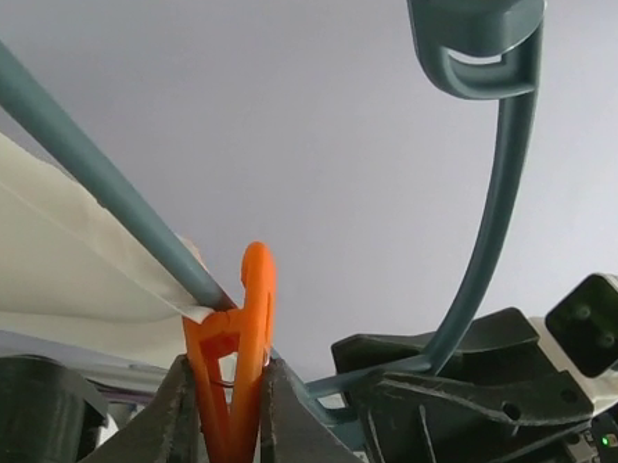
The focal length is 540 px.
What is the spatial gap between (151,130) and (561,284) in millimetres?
528

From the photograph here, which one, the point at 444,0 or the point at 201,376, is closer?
the point at 444,0

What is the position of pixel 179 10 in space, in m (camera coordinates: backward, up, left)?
(-0.454, 0.183, 0.108)

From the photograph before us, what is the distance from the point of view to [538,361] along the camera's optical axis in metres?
0.268

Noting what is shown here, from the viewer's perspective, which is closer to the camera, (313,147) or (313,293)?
(313,147)

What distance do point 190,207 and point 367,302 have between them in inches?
9.90

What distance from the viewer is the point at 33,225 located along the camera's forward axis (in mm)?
118

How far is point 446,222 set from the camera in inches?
24.38

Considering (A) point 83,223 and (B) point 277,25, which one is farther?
(B) point 277,25

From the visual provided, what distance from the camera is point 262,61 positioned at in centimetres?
49.0

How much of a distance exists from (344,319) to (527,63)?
57.6 centimetres

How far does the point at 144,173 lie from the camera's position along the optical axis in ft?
1.726

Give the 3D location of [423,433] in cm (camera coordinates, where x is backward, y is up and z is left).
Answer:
(-22.4, -8.5, -4.8)

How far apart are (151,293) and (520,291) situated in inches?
25.09

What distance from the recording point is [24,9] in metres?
0.430

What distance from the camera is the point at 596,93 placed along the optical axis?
55.8cm

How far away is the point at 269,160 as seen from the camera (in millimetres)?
541

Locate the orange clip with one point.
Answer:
(248, 298)
